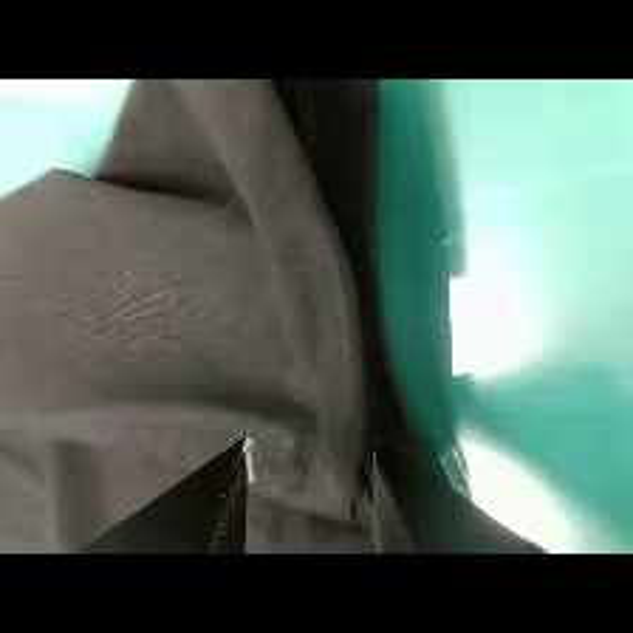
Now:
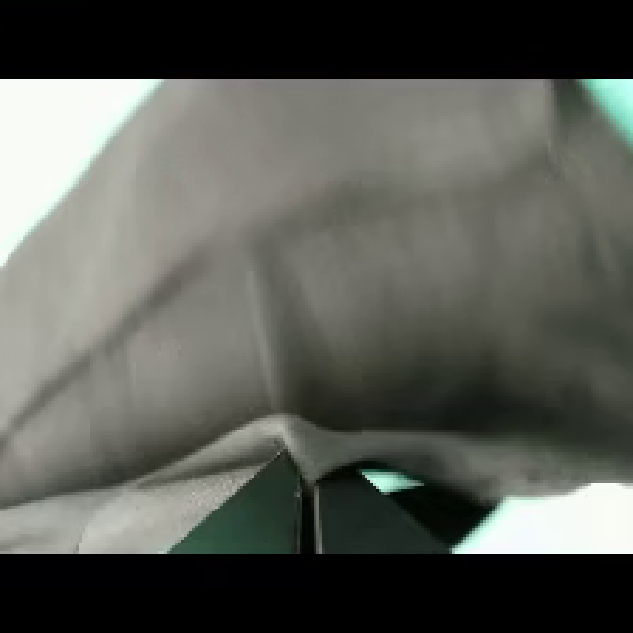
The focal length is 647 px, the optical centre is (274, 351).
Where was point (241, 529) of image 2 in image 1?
on the gripper
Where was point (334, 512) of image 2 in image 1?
on the gripper
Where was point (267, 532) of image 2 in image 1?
on the gripper
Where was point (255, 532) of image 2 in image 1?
on the gripper
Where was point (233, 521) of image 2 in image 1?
on the gripper
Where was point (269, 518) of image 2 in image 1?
on the gripper
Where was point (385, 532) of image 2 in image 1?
on the gripper
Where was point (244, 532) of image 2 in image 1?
on the gripper
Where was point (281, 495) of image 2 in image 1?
on the gripper
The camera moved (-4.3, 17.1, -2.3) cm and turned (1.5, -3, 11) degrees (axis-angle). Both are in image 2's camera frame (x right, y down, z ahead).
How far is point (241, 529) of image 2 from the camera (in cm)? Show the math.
Same point in image 1: it moves with the camera, so can't triangulate
Depth ≈ 11.4 cm
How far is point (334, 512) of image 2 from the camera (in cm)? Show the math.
Same point in image 1: it moves with the camera, so can't triangulate
Depth ≈ 12.1 cm
